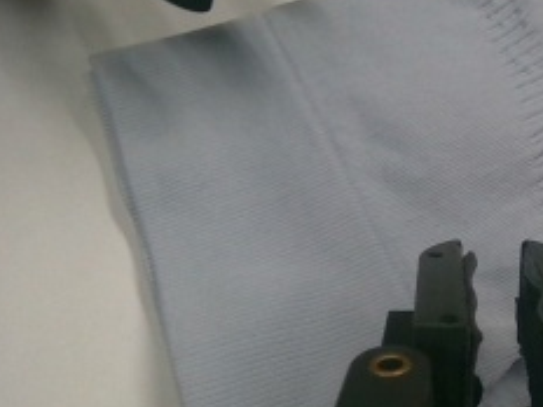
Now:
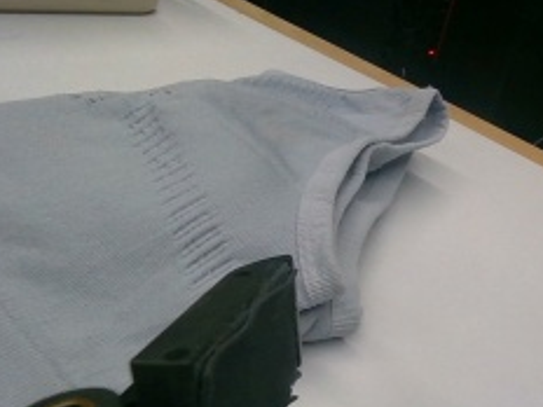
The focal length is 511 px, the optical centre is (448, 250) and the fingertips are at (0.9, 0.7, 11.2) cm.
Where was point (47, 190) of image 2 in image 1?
[412, 86]
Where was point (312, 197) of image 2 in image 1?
out of view
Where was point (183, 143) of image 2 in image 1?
out of view
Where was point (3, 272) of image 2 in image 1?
[368, 173]
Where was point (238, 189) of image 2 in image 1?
out of view
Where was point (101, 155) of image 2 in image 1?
[461, 49]
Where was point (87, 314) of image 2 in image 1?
[437, 237]
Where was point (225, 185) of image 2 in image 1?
out of view
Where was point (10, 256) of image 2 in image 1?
[375, 156]
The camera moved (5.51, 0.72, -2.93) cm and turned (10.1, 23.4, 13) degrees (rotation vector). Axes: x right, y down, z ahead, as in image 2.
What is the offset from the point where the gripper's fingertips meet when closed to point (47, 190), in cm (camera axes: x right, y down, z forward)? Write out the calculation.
In image 1: (412, 86)
Lens distortion: small
Corrected for the turn = (412, 86) rotated by (-10.1, -23.4, -13) degrees = (159, 205)
Shift in x = 159 - 47 = 112 px
Pixels from centre = 159 - 448 = -289 px
Depth = (focal length * move right - pixels from centre * move ahead) / shift = (511 * 5.51 - (-289) * (-2.93)) / 112 = (2815.61 - 846.77) / 112 = 1968.84 / 112 = 17.6 cm
Right of the camera: about -14.0 cm
Down from the camera: about -2.1 cm
Offset = (right, down, depth) - fingertips = (-14.0, -2.1, 17.6) - (0.9, 0.7, 11.2) = (-14.9, -2.8, 6.4) cm
Would closing now pinch that exact spot? no
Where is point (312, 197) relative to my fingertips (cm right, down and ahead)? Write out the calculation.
In image 1: out of view, so can't triangulate
Depth by eye: about 20.7 cm
Right of the camera = (x - centre x) * depth / focal length = (312 - 448) * 20.7 / 511 = -5.5 cm
Down from the camera = (y - centre y) * depth / focal length = (197 - 250) * 20.7 / 511 = -2.1 cm
Offset = (right, down, depth) - fingertips = (-5.5, -2.1, 20.7) - (0.9, 0.7, 11.2) = (-6.4, -2.8, 9.5) cm
Would closing now pinch that exact spot? no
